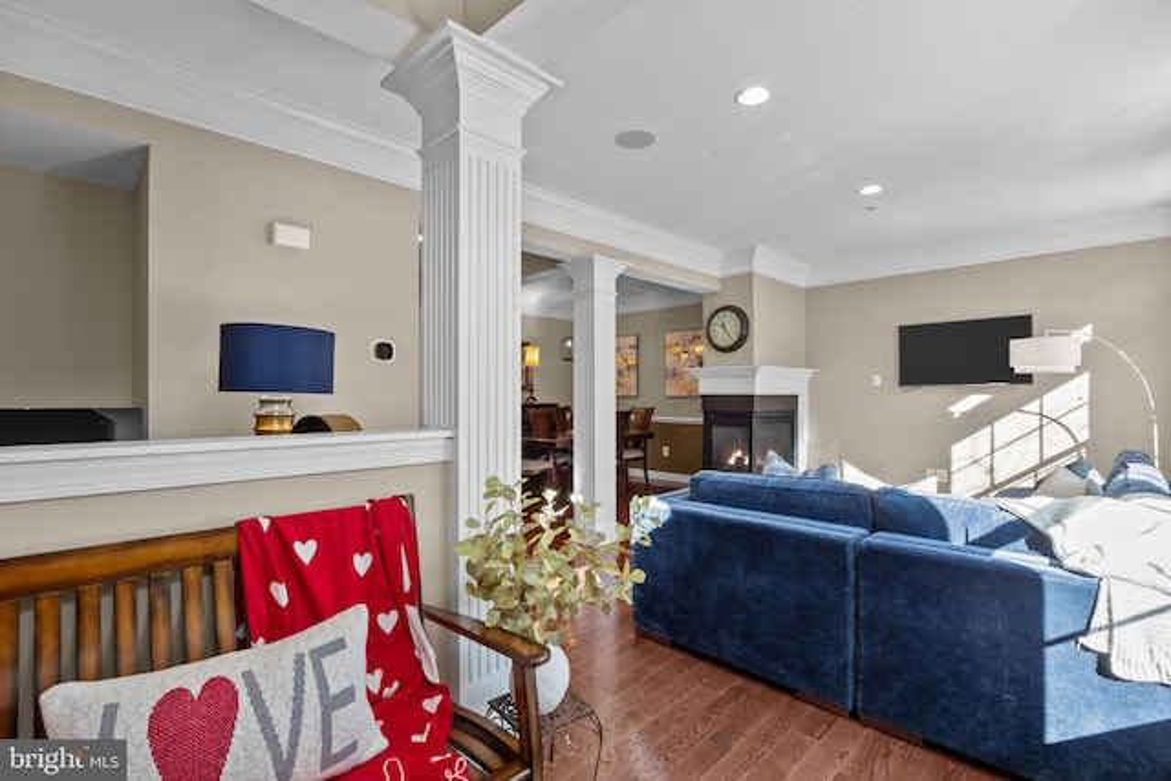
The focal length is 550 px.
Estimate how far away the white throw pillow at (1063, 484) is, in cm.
284.6
